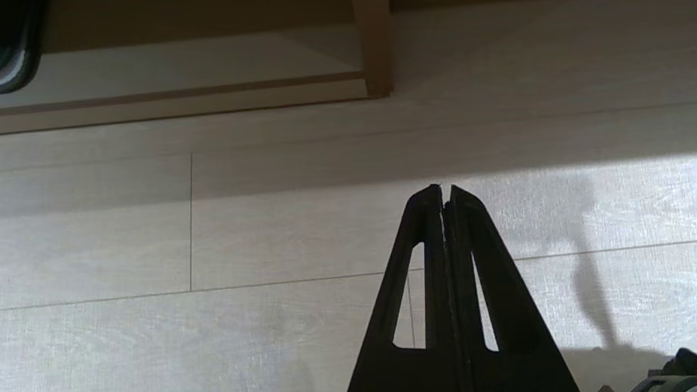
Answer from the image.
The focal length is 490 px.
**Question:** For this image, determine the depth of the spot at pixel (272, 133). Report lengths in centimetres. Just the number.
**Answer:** 72.1

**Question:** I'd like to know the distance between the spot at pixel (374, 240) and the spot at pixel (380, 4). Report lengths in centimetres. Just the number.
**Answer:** 29.4

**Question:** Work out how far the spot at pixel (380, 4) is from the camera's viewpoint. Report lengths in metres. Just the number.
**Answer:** 0.520

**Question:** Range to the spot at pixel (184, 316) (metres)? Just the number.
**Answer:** 0.664

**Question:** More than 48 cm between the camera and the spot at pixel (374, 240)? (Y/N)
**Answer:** Y.

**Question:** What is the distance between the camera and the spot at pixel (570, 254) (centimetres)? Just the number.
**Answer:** 62.0

